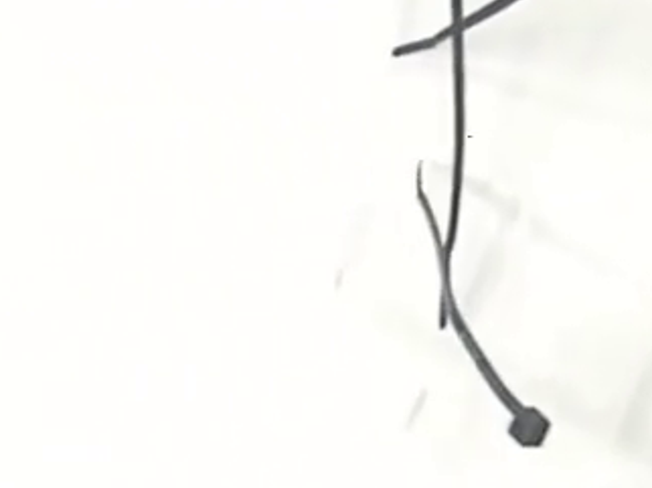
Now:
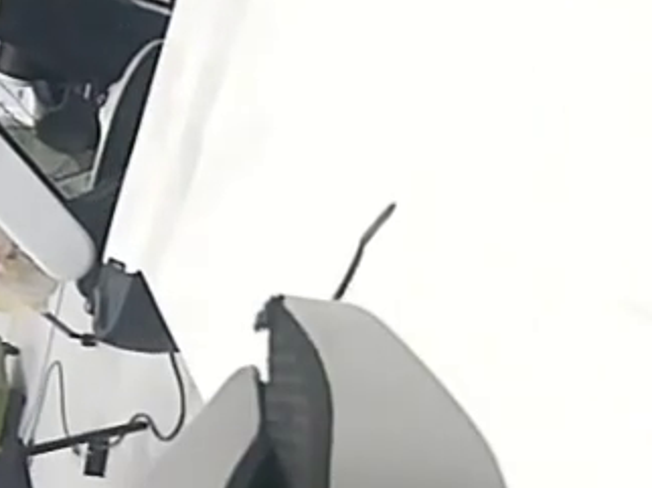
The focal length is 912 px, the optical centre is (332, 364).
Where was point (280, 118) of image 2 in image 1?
out of view
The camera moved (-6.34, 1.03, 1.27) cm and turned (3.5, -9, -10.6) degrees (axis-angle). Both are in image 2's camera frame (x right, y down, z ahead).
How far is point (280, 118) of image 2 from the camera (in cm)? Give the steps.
Same point in image 1: out of view, so can't triangulate
Depth by eye ~ 50.8 cm
